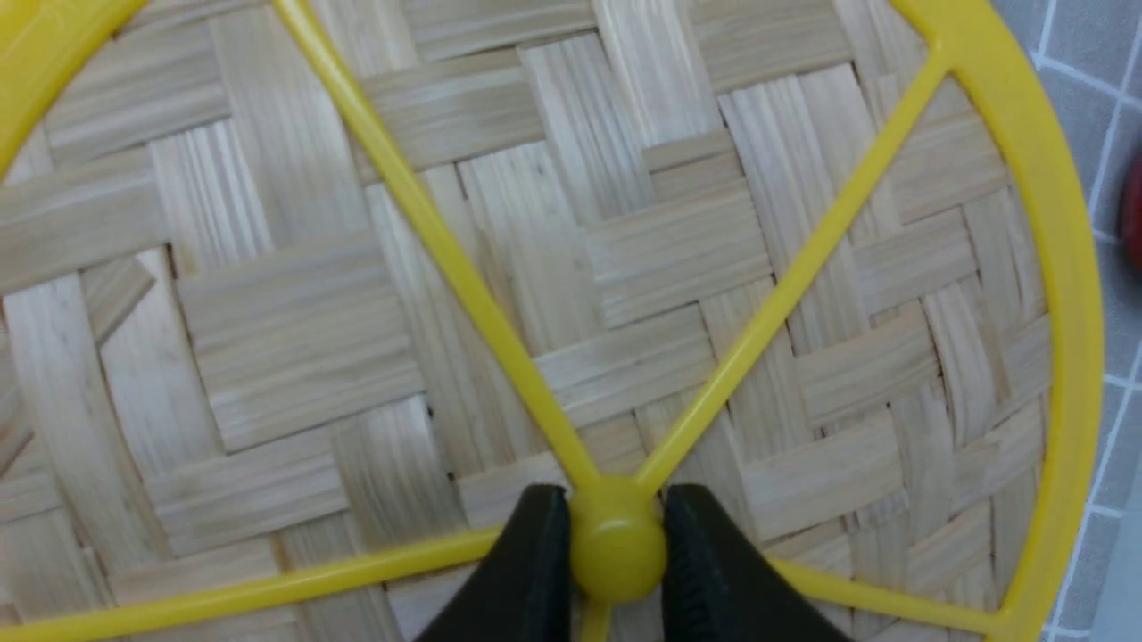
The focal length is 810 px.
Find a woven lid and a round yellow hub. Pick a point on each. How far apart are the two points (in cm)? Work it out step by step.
Woven lid: at (268, 424), depth: about 10.9 cm
Round yellow hub: at (616, 522), depth: about 10.9 cm
Difference in the image plane: about 4.9 cm
Depth difference = 10.9 - 10.9 = 0.0 cm
Distance = sqrt(difference in the image plane^2 + depth difference^2) = sqrt(4.9^2 + 0.0^2) = 4.9 cm
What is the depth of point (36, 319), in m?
0.10
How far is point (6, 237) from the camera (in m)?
0.10
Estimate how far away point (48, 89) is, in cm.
10.6
